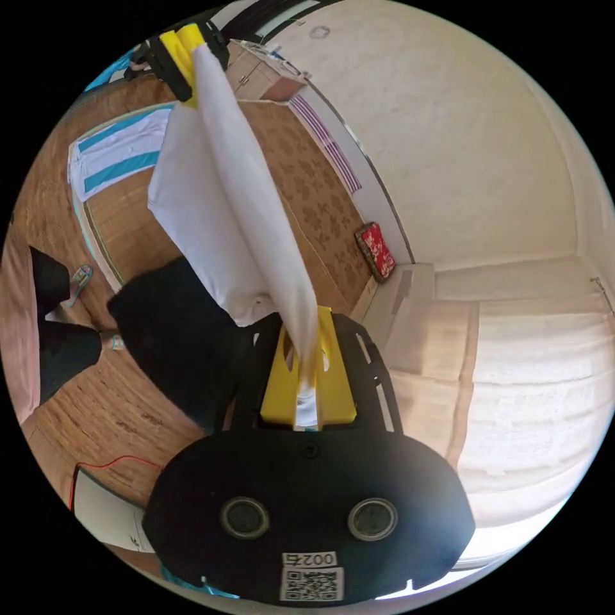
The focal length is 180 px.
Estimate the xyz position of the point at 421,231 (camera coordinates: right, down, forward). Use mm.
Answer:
(1162, -815, 1545)

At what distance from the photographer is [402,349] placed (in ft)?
3.688

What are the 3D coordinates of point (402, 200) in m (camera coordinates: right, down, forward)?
(0.926, -1.089, 1.455)

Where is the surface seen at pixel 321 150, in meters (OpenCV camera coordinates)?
(0.124, -1.612, 1.384)

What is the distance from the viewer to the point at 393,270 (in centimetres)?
186.4

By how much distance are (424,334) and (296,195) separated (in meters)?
1.334

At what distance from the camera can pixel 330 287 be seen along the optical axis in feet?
4.223

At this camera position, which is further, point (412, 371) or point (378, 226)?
point (378, 226)

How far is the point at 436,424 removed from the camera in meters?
0.672

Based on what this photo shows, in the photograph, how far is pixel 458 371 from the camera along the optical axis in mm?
783

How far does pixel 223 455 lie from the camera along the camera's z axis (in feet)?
0.133

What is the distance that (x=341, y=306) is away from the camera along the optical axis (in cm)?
135.0

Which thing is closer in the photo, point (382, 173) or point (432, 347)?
point (432, 347)

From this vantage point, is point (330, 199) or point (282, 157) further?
point (330, 199)

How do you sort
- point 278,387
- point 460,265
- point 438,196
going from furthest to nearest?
point 460,265, point 438,196, point 278,387

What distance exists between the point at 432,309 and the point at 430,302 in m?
0.081

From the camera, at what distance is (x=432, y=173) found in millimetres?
1117

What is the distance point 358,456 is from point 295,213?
1275 mm

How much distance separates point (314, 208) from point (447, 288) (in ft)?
4.669

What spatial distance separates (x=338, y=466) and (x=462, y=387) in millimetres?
1123

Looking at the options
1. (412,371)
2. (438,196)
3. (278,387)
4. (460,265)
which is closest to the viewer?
(278,387)

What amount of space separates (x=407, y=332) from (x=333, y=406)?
4.399 feet

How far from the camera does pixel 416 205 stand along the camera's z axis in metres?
1.408
